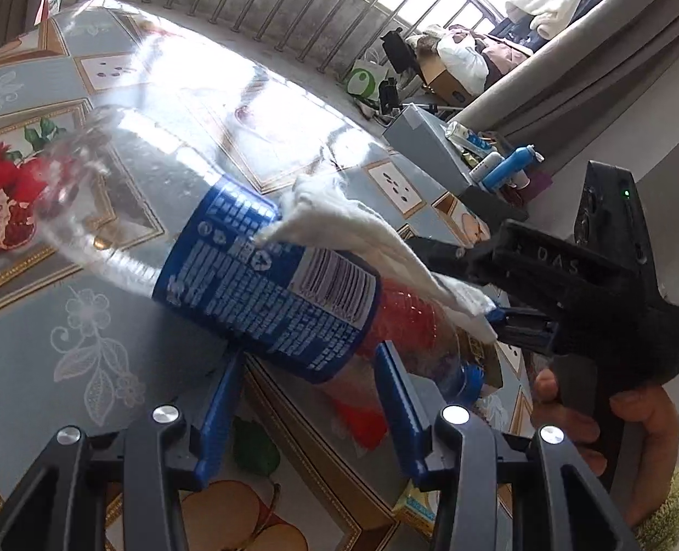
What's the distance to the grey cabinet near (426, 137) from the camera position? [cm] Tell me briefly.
Roughly 90.8 cm from the viewpoint.
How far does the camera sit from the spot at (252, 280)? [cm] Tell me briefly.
Somewhere near 10.8 cm.
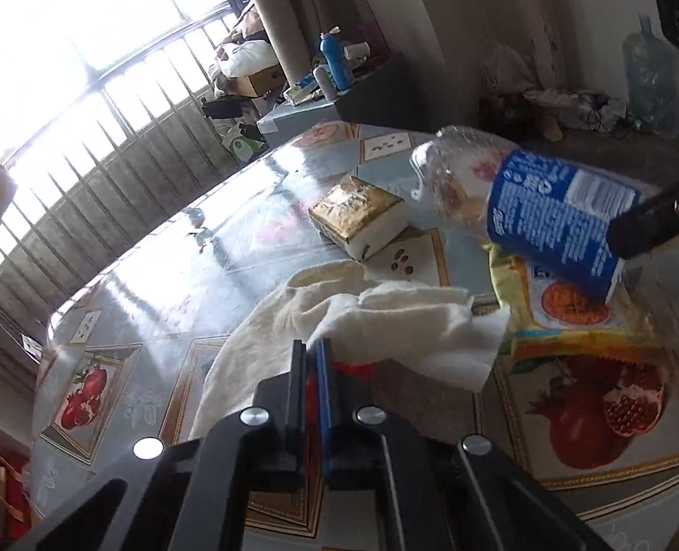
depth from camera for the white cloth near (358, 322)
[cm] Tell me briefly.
The depth is 13.6 cm.
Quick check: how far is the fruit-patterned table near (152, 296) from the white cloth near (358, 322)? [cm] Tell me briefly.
It's about 28.4 cm.
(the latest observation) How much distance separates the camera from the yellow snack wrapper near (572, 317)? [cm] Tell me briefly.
Roughly 14.5 cm from the viewpoint.
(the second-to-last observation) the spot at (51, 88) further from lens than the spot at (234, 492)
yep
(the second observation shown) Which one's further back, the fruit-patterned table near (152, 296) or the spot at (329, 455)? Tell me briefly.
The fruit-patterned table near (152, 296) is further away.
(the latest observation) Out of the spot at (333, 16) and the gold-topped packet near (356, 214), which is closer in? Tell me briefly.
The gold-topped packet near (356, 214), I think.
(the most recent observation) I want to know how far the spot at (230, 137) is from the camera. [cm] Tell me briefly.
Somewhere near 195.1 cm.
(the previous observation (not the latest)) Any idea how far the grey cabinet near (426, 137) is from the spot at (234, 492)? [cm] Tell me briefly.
Roughly 97.9 cm in a straight line.
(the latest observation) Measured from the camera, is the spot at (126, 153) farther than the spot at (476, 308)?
yep
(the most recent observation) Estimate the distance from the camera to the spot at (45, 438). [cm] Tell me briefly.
It's about 21.4 cm away.
